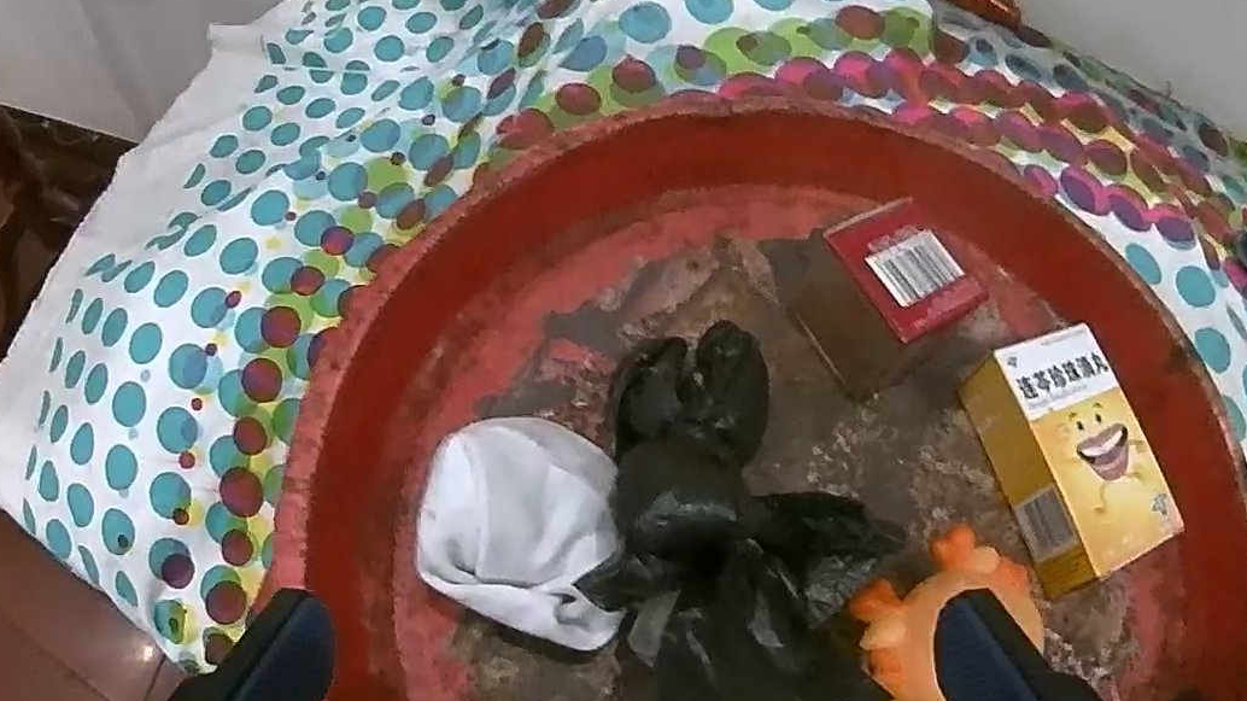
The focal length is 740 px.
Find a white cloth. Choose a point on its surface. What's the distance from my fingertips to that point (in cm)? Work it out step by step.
Where the fingertips would meet: at (633, 579), depth: about 13.1 cm
White cloth: at (507, 533), depth: about 17.5 cm
Ahead = object depth - fingertip depth = 17.5 - 13.1 = 4.4 cm
Right of the fingertips: about -3.0 cm
Down from the fingertips: about 0.1 cm
Total distance = sqrt(ahead^2 + right^2 + down^2) = sqrt(4.4^2 + (-3.0)^2 + 0.1^2) = 5.3 cm
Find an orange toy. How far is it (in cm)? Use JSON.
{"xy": [917, 654], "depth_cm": 17.8}
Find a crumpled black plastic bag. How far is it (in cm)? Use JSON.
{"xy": [724, 521], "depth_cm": 15.7}
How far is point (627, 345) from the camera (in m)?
0.254
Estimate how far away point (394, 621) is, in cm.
20.3
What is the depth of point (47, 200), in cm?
75.0
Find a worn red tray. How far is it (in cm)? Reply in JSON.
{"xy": [1151, 392], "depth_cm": 24.9}
